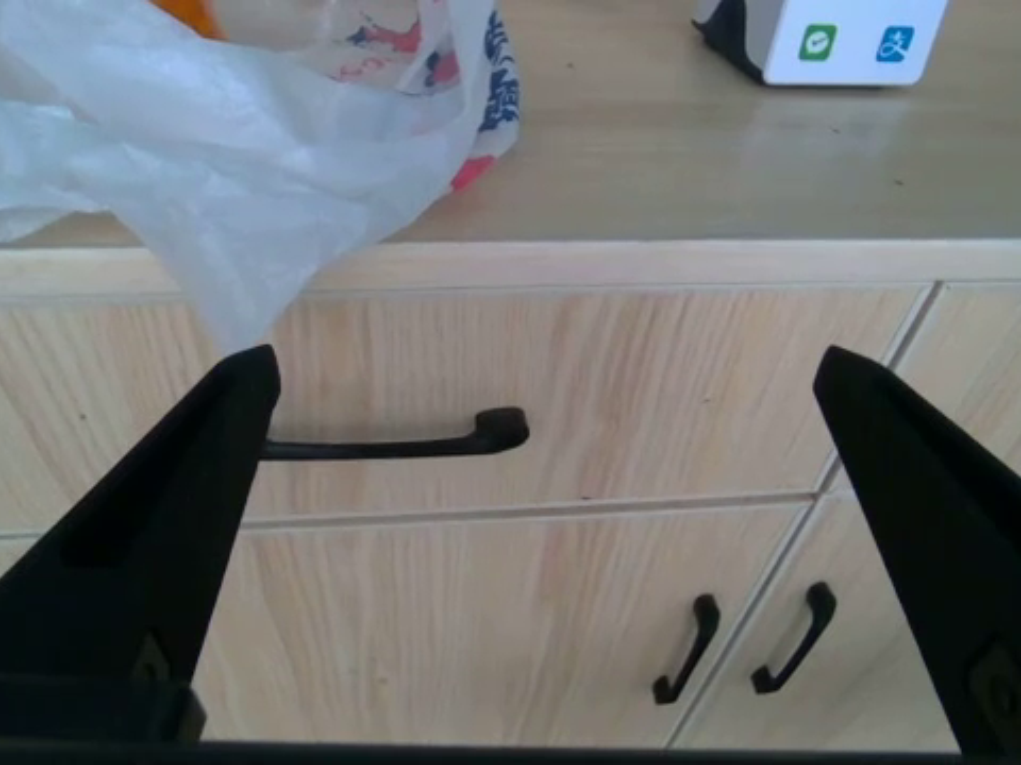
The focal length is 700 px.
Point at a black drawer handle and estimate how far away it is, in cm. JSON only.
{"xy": [390, 443], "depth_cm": 26.3}
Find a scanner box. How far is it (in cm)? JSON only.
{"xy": [822, 39], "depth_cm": 34.8}
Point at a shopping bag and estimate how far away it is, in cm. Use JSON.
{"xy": [186, 128], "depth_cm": 16.4}
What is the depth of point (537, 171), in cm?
26.8
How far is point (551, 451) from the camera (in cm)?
29.2
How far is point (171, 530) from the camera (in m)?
0.086
